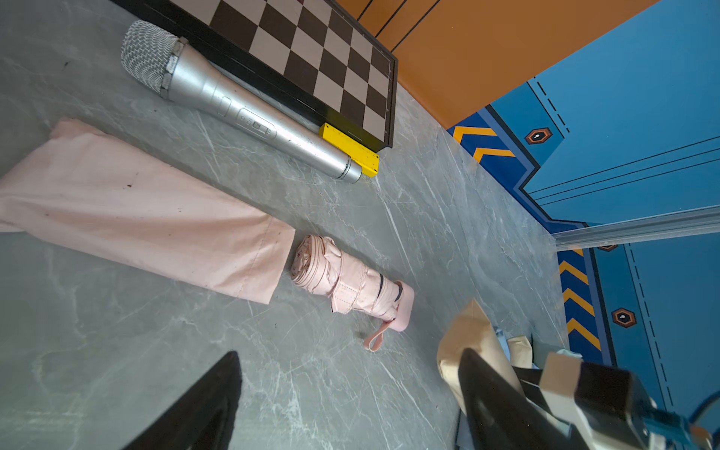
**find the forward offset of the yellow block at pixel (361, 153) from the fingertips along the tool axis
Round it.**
28 centimetres.

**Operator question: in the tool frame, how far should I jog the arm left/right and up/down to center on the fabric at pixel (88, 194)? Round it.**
Move the gripper 18 centimetres left and 3 centimetres up.

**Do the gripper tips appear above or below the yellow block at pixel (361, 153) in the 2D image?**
In the 2D image, the gripper tips are below the yellow block at pixel (361, 153).

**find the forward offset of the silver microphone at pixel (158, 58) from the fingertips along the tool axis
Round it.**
16 centimetres.

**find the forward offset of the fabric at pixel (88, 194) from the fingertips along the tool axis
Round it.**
10 centimetres.

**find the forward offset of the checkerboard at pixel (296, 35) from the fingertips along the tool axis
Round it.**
28 centimetres.

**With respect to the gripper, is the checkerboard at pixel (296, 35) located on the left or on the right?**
Going by the photo, left.

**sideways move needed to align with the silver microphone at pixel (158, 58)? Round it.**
It's 15 centimetres left.

